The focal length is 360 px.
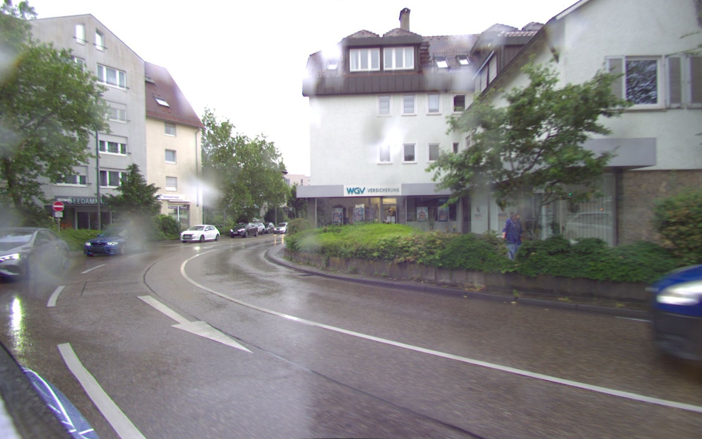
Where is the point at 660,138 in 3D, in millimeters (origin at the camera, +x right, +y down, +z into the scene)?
(8556, -2104, 9895)

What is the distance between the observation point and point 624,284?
624 centimetres

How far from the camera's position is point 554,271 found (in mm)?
6969

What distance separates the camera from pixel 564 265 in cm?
686

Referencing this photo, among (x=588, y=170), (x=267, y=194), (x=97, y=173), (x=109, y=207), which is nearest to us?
(x=588, y=170)

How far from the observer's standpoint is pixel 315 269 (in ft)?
43.2

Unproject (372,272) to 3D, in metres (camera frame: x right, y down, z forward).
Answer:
(0.76, 1.51, 10.40)

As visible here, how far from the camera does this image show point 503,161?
7795 mm

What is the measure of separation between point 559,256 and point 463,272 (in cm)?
192

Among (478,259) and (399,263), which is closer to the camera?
(478,259)

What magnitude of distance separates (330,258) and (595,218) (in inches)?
322

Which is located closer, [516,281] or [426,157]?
[516,281]

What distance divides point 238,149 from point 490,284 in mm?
42137

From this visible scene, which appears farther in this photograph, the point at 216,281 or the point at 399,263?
the point at 216,281

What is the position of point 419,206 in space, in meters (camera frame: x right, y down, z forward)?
(5.26, -0.80, 26.06)

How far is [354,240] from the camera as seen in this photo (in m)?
12.5

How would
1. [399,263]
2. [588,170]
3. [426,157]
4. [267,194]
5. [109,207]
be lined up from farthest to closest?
[267,194] → [109,207] → [426,157] → [399,263] → [588,170]

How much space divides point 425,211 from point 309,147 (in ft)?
25.6

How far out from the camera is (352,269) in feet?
36.3

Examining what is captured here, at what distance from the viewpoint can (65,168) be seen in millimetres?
22510

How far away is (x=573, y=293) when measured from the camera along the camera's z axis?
6.72 meters

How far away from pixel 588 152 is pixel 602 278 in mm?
2167

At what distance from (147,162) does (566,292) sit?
36400mm
